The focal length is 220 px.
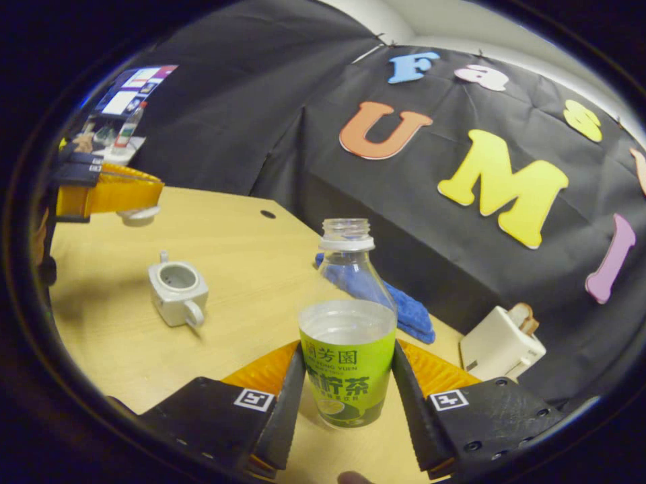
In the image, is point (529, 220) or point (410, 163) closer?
point (529, 220)

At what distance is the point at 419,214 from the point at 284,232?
16.95 inches

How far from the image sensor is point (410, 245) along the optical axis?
601 mm

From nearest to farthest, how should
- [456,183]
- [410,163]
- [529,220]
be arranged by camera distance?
[529,220] < [456,183] < [410,163]

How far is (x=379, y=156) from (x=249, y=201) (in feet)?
1.881

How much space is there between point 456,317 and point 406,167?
22.33 inches

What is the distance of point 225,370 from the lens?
179 mm

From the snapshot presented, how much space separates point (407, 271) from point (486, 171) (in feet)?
1.449

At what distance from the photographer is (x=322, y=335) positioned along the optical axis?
10.2 centimetres

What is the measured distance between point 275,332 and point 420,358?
232mm

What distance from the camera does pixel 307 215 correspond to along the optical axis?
849 mm

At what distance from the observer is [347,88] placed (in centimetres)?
83.0

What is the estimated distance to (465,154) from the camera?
0.526 m

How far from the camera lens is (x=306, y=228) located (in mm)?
831

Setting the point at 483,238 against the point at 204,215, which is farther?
the point at 204,215

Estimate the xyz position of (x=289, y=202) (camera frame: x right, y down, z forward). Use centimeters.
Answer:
(-14.9, -19.9, 93.0)

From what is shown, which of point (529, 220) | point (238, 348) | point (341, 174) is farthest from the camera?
point (341, 174)

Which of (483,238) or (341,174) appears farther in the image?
(341,174)

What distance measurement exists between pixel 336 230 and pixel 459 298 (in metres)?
0.580

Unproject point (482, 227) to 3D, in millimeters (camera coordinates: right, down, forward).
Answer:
(444, -50, 487)

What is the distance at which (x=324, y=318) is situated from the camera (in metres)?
0.105

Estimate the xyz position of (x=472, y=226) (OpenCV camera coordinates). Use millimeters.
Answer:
(420, -55, 503)

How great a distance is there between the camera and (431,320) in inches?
20.84
